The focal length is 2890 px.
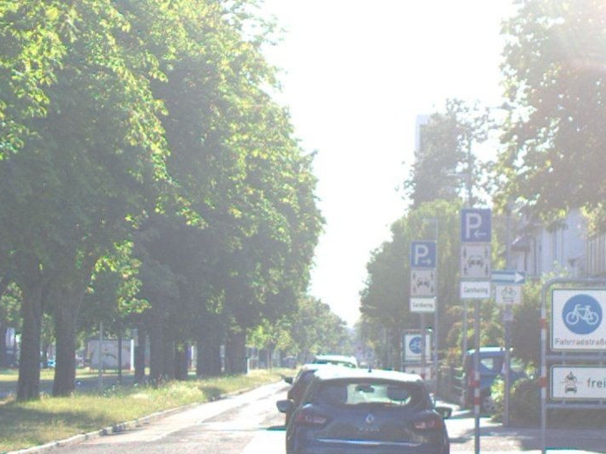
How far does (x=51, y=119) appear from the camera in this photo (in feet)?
171

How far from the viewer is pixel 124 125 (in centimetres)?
6007

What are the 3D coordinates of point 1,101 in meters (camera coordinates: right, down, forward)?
(-4.48, -1.85, 42.78)

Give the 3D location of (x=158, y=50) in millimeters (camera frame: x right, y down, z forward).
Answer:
(-3272, -3982, 65518)

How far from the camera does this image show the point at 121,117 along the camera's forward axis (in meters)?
59.4

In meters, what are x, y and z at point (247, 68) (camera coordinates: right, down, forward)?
(-1.35, -3.80, 69.80)

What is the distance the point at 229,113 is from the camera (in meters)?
69.4

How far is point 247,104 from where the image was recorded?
69692 mm

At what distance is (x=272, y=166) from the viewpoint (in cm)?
7438

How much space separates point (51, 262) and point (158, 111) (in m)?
7.52

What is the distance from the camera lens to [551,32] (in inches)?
1669

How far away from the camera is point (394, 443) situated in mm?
29900

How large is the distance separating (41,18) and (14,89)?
5257mm

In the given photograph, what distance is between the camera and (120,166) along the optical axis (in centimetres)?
5973
